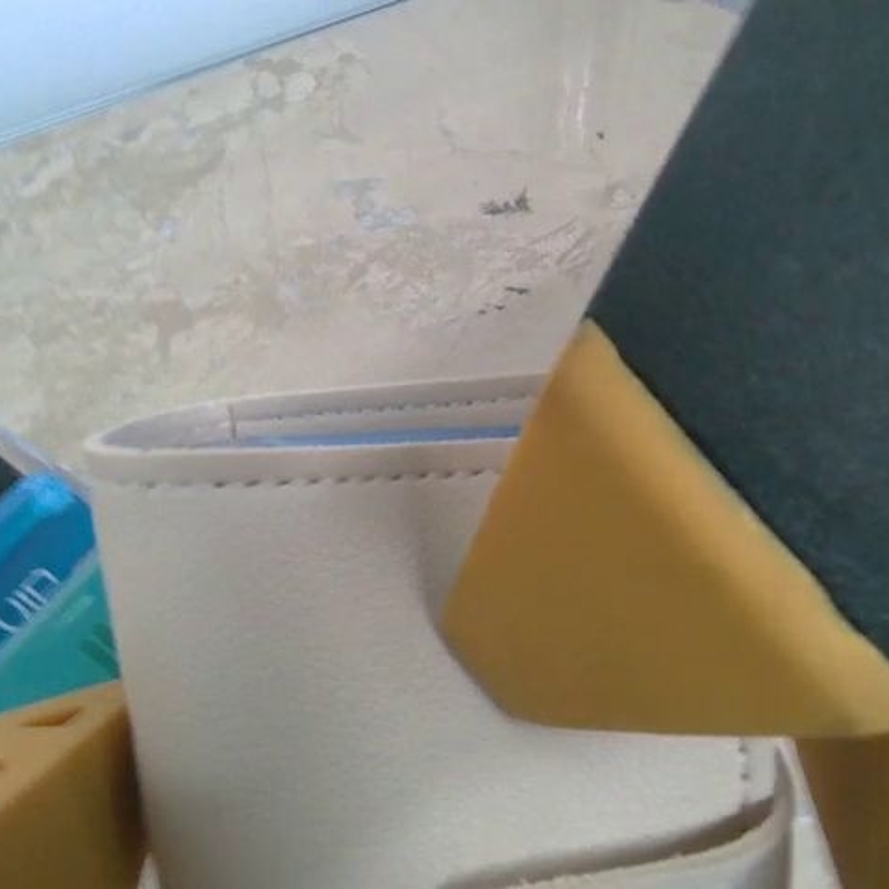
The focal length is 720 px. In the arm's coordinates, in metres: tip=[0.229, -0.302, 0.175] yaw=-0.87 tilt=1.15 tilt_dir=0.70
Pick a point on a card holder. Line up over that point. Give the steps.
Card holder: pixel (291, 649)
Going straight down, the gripper lands at: (476, 703)
Error right in the picture: about -0.017 m
Error up in the picture: about -0.005 m, ignoring height (the point only appears above the landing spot because of the viewpoint)
Picture right, in the arm's axes = (cos(yaw), sin(yaw)) = (cos(-0.87), sin(-0.87)) = (0.645, -0.764)
Picture up, in the arm's axes = (-sin(yaw), cos(yaw)) = (0.764, 0.645)
Move = error right * picture right + error up * picture up = -0.017 * (0.645, -0.764) + (-0.005) * (0.764, 0.645) = (-0.015, 0.010) m
Goal = tip + move = (0.229, -0.302) + (-0.015, 0.010) = (0.214, -0.292) m
Length of the move = sqrt((-0.015)^2 + 0.010^2) = 0.018 m
Lined up to begin with (within 0.02 m)? 0.018 < 0.02, so yes
